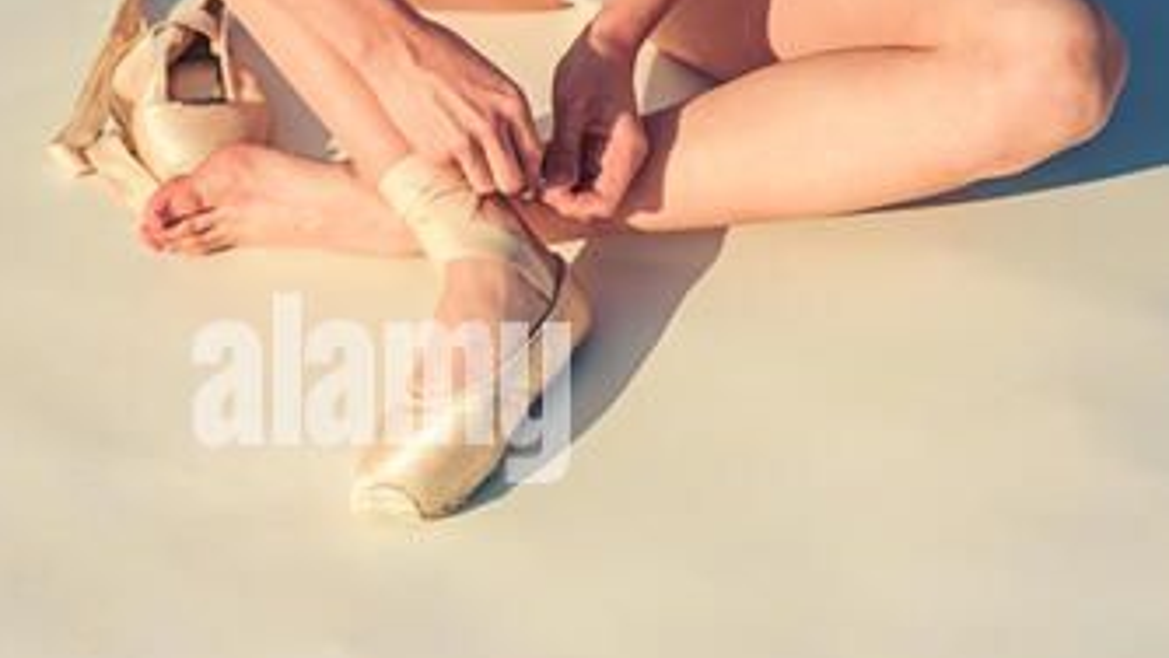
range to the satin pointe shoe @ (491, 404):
1.8 m
